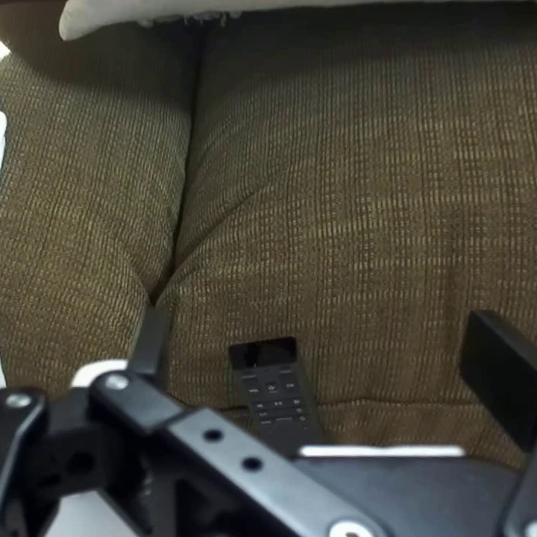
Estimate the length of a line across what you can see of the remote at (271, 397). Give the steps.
True size: about 4.4 cm
Edge pixels: (247, 405), (308, 386)
Apparent size = sqrt((308 - 247)^2 + (405 - 386)^2) = 64 px
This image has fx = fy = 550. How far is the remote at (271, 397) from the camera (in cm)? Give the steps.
Distance from the camera = focal length * true size / apparent size = 550 * 4.4 / 64 = 37.8 cm
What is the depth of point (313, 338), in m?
0.381
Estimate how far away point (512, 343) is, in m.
0.135
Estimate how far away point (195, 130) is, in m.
0.527
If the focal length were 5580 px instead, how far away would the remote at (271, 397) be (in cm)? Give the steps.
Distance from the camera = focal length * true size / apparent size = 5580 * 4.4 / 64 = 383.6 cm
